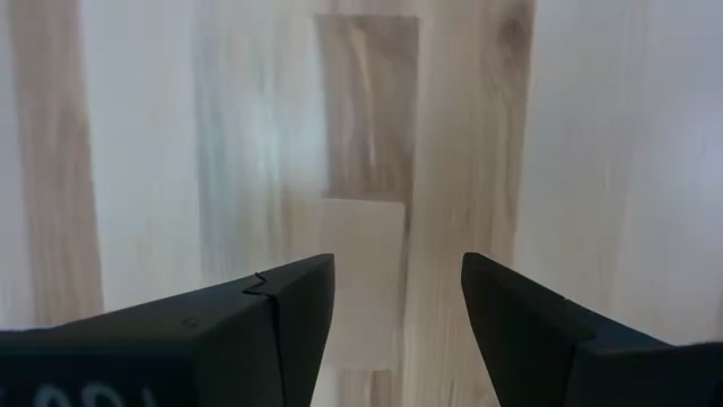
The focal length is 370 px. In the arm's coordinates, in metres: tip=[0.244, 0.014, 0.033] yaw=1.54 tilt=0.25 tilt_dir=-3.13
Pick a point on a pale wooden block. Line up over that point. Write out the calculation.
Pale wooden block: at (363, 224)
Where the gripper would land: (391, 243)
Gap right in the image ~ -0.012 m
Gap up in the image ~ 0.009 m
Image right, in the arm's axes = (cos(yaw), sin(yaw)) = (cos(1.54), sin(1.54)) = (0.031, 1.000)
Image up, in the arm's axes = (-sin(yaw), cos(yaw)) = (-1.000, 0.031)
Move = gap right * image right + gap up * image up = -0.012 * (0.031, 1.000) + 0.009 * (-1.000, 0.031) = (-0.009, -0.012) m
New position = tip + move = (0.244, 0.014) + (-0.009, -0.012) = (0.235, 0.002) m
Distance to move = sqrt((-0.009)**2 + (-0.012)**2) = 0.015 m
Lined up before moving (within 0.02 m)? 0.015 < 0.02, so yes
